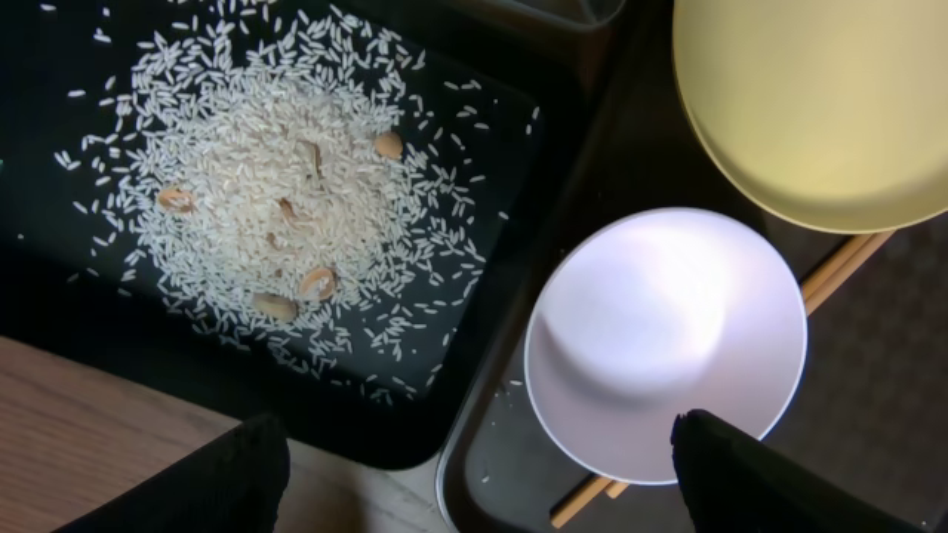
State the lateral offset of the black tray @ (89, 320) with respect to the gripper tips. Give it in cm.
Left: 17.7 cm.
From fingertips to the white bowl @ (668, 341), what's the distance, in cm?
About 18.0 cm.
Where is the rice scraps @ (282, 193) relative to my fingertips, in my own frame, in cm?
Left: 8.6 cm / up: 0.8 cm / forward: 13.5 cm.
remaining gripper advance to the black tray @ (89, 320), in cm?
About 11.4 cm.
